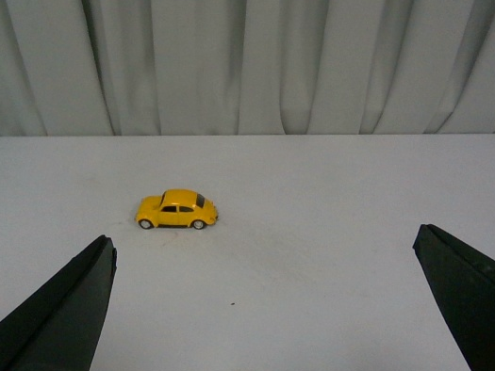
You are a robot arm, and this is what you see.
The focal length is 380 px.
In reality, the yellow beetle toy is 1.8 in wide.
The real-world distance between the white table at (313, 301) and the yellow beetle toy at (177, 212) is approximately 7.2 in.
Judging from the image, the yellow beetle toy is about 3.9 in long.
